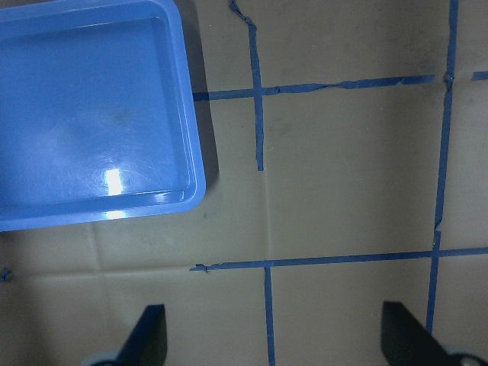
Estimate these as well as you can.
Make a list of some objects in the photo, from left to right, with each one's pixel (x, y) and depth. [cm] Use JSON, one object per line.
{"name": "blue tape strip", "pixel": [5, 275], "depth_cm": 52.6}
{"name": "blue plastic tray", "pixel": [97, 121], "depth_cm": 46.0}
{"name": "blue tape strip", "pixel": [252, 29], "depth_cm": 42.5}
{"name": "blue tape strip", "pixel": [268, 271], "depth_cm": 51.3}
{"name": "blue tape strip", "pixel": [390, 81], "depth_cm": 43.8}
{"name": "blue tape strip", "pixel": [450, 75], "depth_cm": 43.5}
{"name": "blue tape strip", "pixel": [472, 251], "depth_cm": 49.7}

